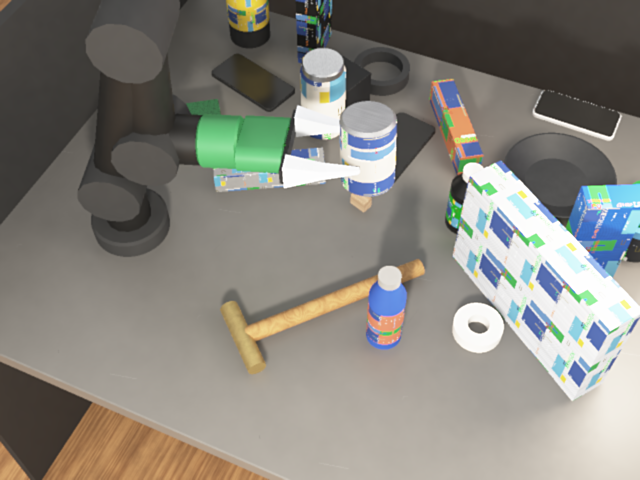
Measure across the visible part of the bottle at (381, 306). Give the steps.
Physical span ≈ 4.8 cm
Opposite edges: (368, 305), (404, 310)
Apparent span = √((404 - 368)² + (310 - 305)²) = 36 px
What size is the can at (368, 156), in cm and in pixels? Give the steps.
Physical span ≈ 12.6 cm
Opposite edges: (368, 101), (368, 196)
Apparent span = 196 - 101 = 95 px
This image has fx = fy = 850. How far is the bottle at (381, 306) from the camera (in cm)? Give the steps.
Depth = focal length × physical span / apparent span = 850 × 4.8 / 36 = 113.3 cm
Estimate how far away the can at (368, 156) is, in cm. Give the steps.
Depth = focal length × physical span / apparent span = 850 × 12.6 / 95 = 112.7 cm
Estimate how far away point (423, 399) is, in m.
1.158
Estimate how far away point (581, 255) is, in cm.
106.3
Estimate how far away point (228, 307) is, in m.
1.216
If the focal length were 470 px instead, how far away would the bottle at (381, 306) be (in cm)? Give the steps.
Depth = focal length × physical span / apparent span = 470 × 4.8 / 36 = 62.7 cm
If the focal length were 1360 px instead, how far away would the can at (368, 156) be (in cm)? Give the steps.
Depth = focal length × physical span / apparent span = 1360 × 12.6 / 95 = 180.4 cm
